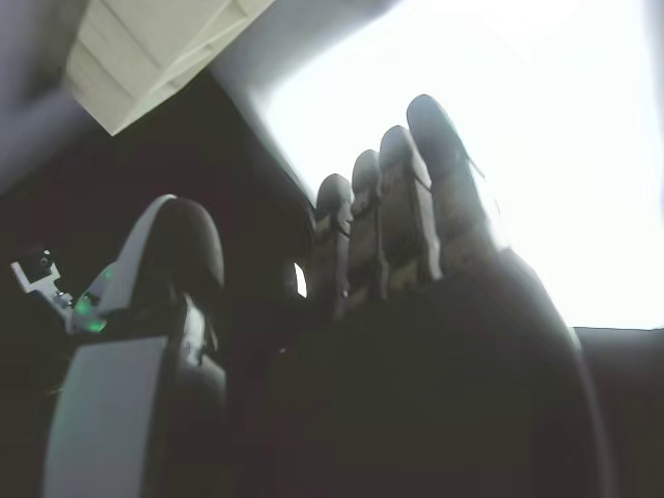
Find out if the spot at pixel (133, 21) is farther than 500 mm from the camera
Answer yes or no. No.
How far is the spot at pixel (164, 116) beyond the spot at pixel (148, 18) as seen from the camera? About 534 mm.
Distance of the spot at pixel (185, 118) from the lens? About 797 mm.
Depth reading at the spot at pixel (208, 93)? About 798 mm.
